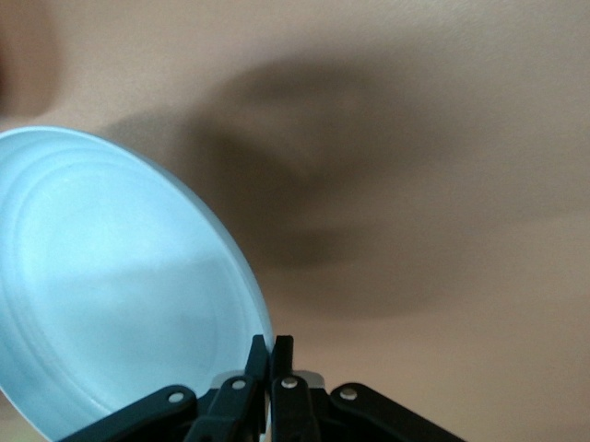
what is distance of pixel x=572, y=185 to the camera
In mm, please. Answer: 213 mm, roughly.
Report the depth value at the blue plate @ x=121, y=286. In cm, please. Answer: I'd estimate 19.0 cm.
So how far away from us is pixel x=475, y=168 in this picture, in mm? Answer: About 220 mm from the camera.
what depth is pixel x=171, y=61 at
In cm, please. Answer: It's 22.9 cm away.
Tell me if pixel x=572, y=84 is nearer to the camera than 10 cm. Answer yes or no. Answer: no
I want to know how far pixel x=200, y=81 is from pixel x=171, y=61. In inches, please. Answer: They're about 0.9 in apart.
